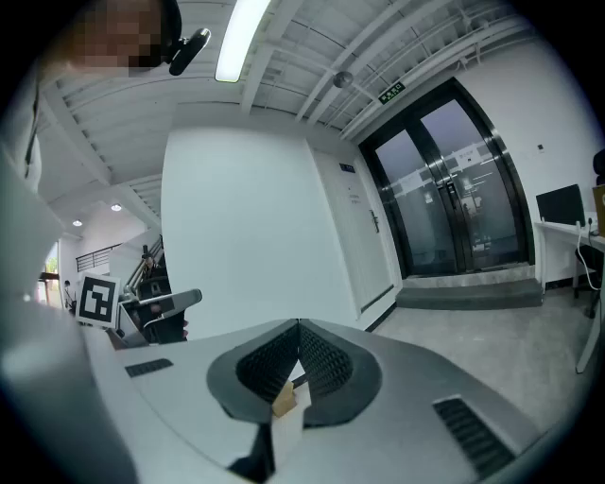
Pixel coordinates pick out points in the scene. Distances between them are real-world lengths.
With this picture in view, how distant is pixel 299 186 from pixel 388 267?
1612 mm

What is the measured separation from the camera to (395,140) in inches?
64.19

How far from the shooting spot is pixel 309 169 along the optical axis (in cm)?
138.0

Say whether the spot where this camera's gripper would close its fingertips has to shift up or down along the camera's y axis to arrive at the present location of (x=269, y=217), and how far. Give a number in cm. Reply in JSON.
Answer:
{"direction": "up", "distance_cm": 25.8}

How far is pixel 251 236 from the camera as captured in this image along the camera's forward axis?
0.988 meters

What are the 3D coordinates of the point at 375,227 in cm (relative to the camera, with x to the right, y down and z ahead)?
(100.3, -23.0, 180.5)

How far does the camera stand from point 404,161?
5.392 ft

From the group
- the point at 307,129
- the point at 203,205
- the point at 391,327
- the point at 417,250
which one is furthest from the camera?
the point at 417,250

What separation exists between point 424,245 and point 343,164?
5.318 ft

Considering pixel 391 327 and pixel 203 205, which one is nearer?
pixel 203 205

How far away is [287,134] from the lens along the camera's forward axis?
1338 millimetres

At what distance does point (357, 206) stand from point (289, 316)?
4.756 feet

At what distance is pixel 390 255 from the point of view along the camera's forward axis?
1851 mm

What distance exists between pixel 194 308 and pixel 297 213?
1.040 metres

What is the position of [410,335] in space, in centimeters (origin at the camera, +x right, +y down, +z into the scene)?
(105.4, 88.0, 104.5)

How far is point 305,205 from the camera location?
4.179 ft

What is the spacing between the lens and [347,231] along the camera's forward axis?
1509 mm

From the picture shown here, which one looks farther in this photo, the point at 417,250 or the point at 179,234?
the point at 417,250

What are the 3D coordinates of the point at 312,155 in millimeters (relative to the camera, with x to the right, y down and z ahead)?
(115, -965, 1404)

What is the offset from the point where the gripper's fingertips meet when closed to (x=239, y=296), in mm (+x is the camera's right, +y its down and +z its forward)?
(-405, 292, 768)

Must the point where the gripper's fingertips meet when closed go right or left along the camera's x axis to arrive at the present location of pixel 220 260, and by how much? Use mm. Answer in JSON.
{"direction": "left", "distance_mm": 520}

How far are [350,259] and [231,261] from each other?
1131 millimetres

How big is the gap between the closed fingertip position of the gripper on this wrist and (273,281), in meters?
0.949

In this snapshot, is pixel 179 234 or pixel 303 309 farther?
pixel 303 309

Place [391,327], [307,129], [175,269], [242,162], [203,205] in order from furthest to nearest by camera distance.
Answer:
[307,129] > [391,327] > [242,162] > [203,205] > [175,269]

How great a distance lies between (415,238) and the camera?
5.867ft

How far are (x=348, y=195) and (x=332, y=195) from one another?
0.277 m
